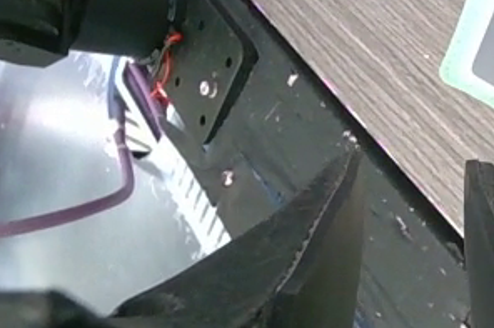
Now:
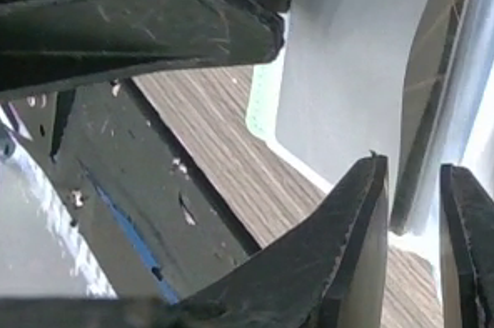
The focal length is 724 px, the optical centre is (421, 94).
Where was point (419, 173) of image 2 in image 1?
out of view
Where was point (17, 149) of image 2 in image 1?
[158, 146]
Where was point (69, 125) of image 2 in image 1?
[230, 116]
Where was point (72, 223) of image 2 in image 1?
[211, 205]
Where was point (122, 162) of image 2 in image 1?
[283, 142]
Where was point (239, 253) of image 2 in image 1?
[399, 206]
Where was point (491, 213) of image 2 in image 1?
on the gripper
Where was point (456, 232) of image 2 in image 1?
on the gripper
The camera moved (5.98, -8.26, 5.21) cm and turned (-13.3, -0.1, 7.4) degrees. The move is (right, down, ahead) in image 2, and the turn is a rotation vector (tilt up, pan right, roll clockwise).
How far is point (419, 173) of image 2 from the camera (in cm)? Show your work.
In image 1: out of view, so can't triangulate
Depth ≈ 17.6 cm
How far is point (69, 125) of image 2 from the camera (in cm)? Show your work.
In image 1: (230, 116)
Lens distortion: small
Without the rotation = (230, 116) rotated by (13.3, 0.1, -7.4) degrees = (222, -28)
Parallax in x = 222 - 69 = 153 px
Pixels from centre = 222 - 421 = -199 px
Depth = (focal length · move right - pixels from centre · move ahead) / parallax = (724 · 5.98 - (-199) · 5.21) / 153 = (4329.52 - (-1036.79)) / 153 = 5366.31 / 153 = 35.1 cm
